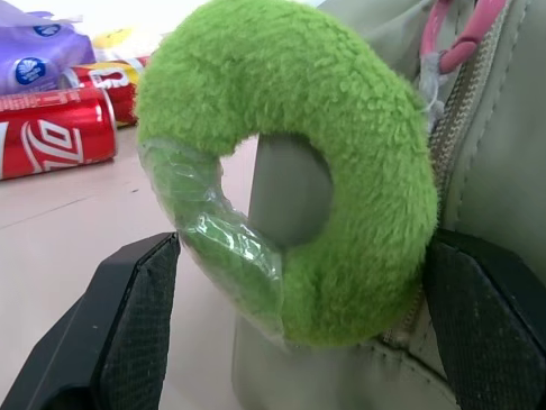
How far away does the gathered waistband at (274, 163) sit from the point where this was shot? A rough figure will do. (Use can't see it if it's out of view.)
can't see it
Where in the image do you see the green plush keychain, and how far from the camera (in cm)? (Use can't see it if it's out of view.)
(347, 175), 9 cm
So how far away from us is the pink clip in this picture? A rough figure will do. (Use can't see it if it's out of view.)
Depth: 9 cm.
